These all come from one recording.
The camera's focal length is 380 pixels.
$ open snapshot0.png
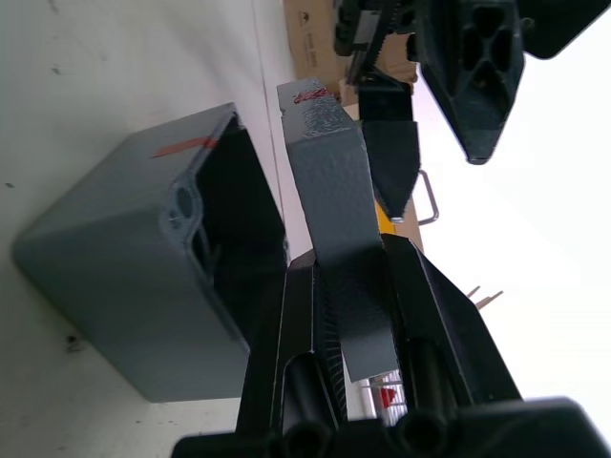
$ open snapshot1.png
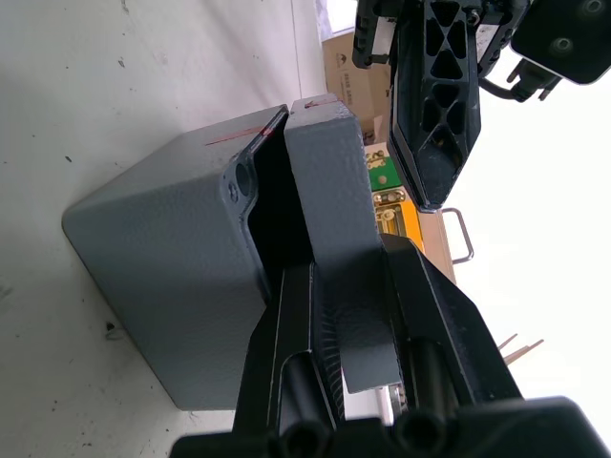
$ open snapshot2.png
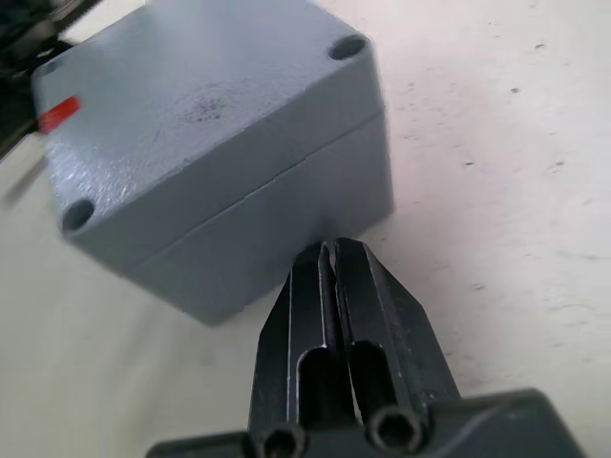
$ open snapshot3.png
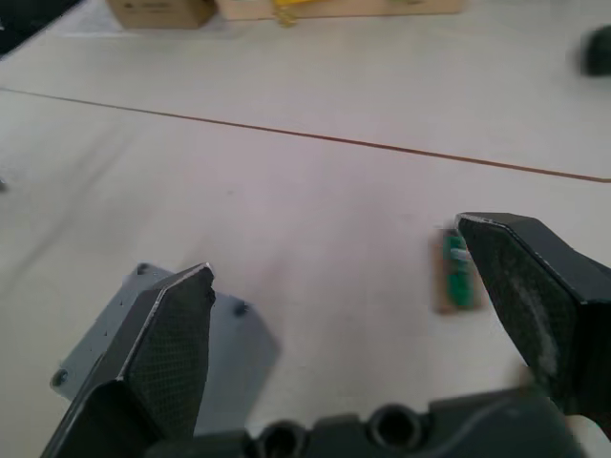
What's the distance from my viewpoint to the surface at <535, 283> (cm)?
Roughly 6.8 cm.
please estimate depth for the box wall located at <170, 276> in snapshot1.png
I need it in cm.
Roughly 8.6 cm.
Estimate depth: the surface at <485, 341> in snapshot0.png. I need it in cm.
Roughly 6.0 cm.
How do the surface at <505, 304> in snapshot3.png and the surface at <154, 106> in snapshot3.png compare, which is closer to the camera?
The surface at <505, 304> in snapshot3.png.
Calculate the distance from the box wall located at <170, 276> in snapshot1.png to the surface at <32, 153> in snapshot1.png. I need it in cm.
Roughly 3.8 cm.
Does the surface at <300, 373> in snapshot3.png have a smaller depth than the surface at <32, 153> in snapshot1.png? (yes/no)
No.
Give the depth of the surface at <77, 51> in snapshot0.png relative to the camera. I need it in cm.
Roughly 10.6 cm.
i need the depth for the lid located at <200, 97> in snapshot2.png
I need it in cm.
Roughly 7.6 cm.
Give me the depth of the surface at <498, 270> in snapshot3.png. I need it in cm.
Roughly 8.2 cm.
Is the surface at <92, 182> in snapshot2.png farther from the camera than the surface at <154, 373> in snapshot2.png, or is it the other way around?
The surface at <154, 373> in snapshot2.png.
